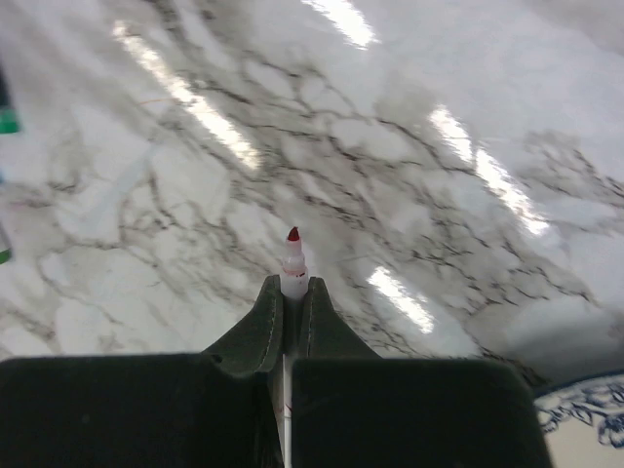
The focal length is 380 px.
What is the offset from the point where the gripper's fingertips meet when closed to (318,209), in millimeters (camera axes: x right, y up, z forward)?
(8, 32, 25)

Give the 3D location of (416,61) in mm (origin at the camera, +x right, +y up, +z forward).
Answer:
(39, 67, 147)

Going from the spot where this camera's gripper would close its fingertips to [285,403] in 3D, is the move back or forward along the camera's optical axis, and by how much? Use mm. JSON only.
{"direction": "back", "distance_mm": 49}

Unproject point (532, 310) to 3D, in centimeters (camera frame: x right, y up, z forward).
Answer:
(10.1, -3.4, 17.5)

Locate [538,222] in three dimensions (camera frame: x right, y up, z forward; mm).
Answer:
(95, 6, 161)

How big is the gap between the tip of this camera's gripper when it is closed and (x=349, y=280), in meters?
0.04

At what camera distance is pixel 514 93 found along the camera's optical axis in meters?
0.14

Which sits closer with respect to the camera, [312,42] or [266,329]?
[266,329]

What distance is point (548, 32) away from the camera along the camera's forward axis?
5.38 inches

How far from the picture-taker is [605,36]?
5.30 inches

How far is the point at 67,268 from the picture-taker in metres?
0.21

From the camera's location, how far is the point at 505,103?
0.15 meters

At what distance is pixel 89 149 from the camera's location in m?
0.18

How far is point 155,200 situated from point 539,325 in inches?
7.56

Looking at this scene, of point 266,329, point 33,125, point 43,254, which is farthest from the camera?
point 43,254

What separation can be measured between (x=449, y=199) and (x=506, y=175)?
2.4 centimetres

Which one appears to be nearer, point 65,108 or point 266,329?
point 266,329

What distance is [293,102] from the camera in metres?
0.16

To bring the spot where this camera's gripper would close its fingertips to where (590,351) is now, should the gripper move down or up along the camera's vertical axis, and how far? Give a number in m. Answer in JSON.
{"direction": "down", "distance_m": 0.035}

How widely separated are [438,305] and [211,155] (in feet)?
0.42

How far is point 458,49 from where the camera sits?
14.3 centimetres

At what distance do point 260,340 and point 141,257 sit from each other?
0.14 meters

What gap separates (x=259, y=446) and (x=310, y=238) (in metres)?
0.12

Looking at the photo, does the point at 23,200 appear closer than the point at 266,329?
No

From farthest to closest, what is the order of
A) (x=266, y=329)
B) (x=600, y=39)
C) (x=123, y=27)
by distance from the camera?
(x=123, y=27) → (x=600, y=39) → (x=266, y=329)

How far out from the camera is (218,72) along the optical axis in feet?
0.52

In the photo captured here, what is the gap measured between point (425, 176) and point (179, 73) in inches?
4.47
